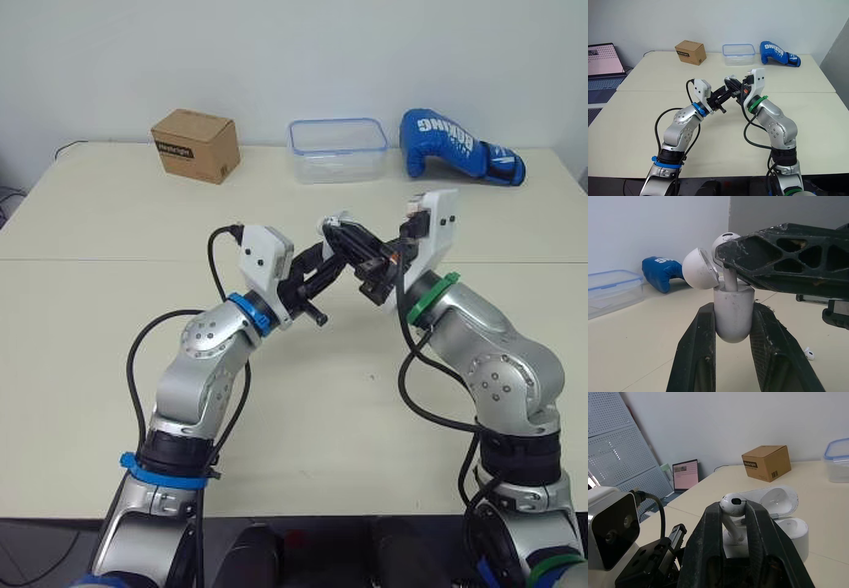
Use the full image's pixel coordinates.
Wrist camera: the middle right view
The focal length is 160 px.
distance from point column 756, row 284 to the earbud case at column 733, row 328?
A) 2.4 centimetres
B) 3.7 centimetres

A) 2.4 centimetres

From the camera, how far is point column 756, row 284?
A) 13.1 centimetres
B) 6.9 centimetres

B) 6.9 centimetres

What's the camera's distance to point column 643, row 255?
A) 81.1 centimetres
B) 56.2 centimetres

B) 56.2 centimetres

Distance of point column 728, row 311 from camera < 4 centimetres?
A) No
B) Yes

A) No

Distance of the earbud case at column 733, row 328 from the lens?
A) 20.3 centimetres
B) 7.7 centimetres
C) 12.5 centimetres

B) 7.7 centimetres

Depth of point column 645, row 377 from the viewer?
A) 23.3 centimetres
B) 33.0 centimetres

A) 23.3 centimetres

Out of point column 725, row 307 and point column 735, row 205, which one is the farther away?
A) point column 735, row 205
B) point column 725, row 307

A) point column 735, row 205

